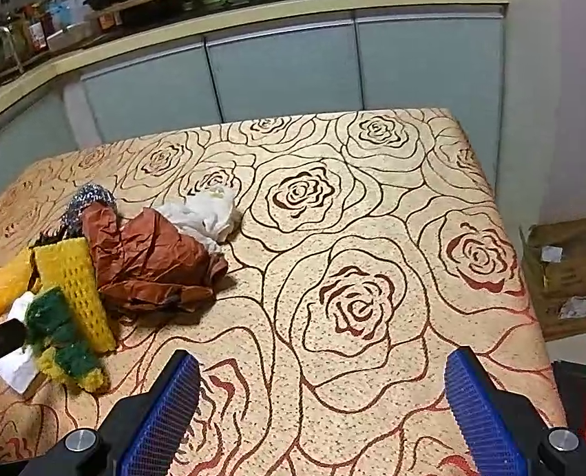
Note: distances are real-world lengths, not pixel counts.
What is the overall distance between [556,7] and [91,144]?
1200 millimetres

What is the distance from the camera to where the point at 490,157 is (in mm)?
1094

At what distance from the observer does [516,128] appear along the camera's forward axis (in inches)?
37.02

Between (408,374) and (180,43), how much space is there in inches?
38.38

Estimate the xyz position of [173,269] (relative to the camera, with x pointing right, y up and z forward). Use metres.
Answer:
(-0.075, -0.020, 0.261)

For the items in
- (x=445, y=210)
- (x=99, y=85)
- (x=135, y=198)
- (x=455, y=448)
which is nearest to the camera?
(x=455, y=448)

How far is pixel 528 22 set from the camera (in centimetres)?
74.7

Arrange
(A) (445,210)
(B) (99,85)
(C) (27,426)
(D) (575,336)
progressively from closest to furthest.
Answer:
(C) (27,426) < (A) (445,210) < (D) (575,336) < (B) (99,85)

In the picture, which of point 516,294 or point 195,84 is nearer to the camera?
point 516,294

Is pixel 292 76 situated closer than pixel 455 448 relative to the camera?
No

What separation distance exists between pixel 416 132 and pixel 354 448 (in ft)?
1.164

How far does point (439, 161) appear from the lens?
14.98 inches

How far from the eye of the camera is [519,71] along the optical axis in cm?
85.3

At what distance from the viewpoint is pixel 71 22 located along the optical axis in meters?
1.222

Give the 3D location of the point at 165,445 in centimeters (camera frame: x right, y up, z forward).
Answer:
(-3.2, -5.0, 9.1)

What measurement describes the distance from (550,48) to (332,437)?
865 millimetres

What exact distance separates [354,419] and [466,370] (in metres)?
0.111

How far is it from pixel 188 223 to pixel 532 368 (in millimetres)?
247

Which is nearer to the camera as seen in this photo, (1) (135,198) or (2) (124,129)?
(1) (135,198)

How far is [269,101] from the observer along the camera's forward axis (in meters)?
1.023

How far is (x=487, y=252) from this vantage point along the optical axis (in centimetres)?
27.4

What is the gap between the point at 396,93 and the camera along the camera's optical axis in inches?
39.21

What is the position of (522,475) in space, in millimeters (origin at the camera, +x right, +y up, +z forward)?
(43, -46, 63)
